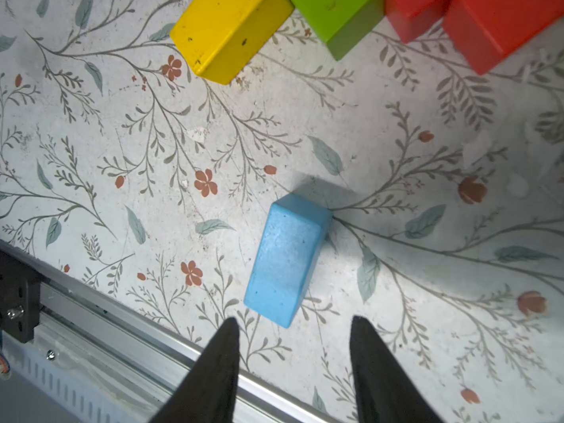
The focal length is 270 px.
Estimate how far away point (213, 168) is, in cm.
17.5
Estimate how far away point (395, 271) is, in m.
0.146
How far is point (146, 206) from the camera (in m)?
0.197
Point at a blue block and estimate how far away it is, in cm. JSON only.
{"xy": [299, 221], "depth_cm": 13.0}
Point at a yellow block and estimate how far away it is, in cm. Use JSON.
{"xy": [240, 8], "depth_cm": 12.7}
